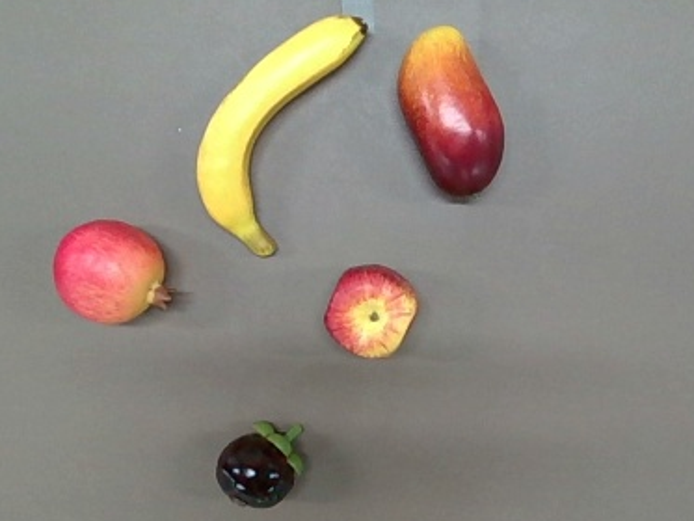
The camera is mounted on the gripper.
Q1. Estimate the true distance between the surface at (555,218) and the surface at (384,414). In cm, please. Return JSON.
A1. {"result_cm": 20.9}

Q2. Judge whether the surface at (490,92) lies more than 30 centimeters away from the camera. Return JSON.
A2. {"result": true}

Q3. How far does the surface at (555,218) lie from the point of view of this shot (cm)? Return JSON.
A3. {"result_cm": 56.3}

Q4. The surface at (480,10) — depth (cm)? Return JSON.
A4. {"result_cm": 54.8}

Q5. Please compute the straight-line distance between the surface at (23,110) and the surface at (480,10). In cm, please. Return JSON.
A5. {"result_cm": 36.0}

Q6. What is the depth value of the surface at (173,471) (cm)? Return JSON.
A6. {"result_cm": 60.5}

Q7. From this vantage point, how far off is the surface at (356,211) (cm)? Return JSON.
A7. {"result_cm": 57.1}

